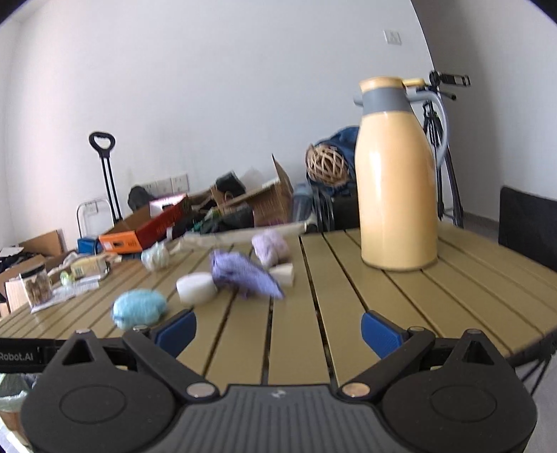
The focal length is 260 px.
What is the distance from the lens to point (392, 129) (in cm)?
35.5

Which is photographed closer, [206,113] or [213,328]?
[213,328]

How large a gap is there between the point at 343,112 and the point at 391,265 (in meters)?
1.003

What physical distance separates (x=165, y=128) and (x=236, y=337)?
122.5cm

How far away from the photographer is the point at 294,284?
1.307 feet

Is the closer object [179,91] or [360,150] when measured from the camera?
[360,150]

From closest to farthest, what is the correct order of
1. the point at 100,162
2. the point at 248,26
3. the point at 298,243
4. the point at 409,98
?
the point at 409,98 → the point at 298,243 → the point at 248,26 → the point at 100,162

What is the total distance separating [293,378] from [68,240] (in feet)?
5.626

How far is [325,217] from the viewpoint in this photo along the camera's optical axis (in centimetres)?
69.0

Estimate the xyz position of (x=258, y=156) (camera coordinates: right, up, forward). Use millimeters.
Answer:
(-95, 330, 1214)

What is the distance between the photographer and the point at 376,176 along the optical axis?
37.8 cm

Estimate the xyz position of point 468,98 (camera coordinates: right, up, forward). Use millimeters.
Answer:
(1586, 1129, 1606)

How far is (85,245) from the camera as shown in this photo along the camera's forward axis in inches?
44.39

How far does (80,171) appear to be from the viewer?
3.961 feet

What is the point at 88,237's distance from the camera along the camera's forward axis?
1.209 meters

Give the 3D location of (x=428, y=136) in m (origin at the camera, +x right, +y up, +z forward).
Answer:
(0.651, 0.409, 0.976)

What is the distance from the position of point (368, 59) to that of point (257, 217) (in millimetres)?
1037

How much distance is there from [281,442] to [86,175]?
1.655 m

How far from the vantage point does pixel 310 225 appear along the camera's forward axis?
0.738 meters

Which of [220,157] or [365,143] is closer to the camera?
[365,143]

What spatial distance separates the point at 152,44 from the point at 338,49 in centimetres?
100.6

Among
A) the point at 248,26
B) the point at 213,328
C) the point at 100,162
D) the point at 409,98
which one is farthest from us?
the point at 100,162

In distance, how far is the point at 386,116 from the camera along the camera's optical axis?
0.359 metres
